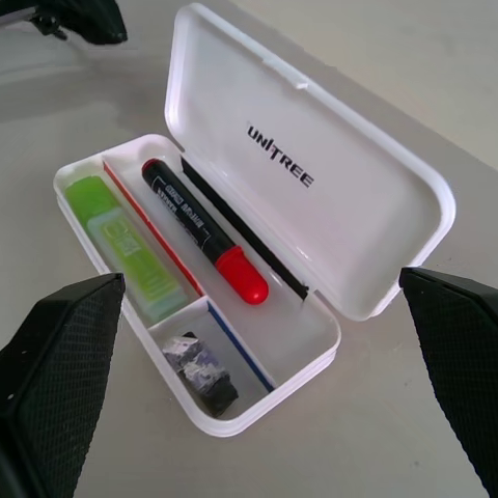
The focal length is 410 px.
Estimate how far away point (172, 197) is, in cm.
26.6
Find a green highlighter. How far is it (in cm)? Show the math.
Location: (158, 295)
Opposite edges: (107, 259), (140, 236)
Size in pixels = sqrt((140 - 107)^2 + (259 - 236)^2) = 40 px
True size: about 2.4 cm
Depth = focal length * true size / size in pixels = 410 * 2.4 / 40 = 24.6 cm
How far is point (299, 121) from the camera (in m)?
0.212
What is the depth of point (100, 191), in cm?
27.5
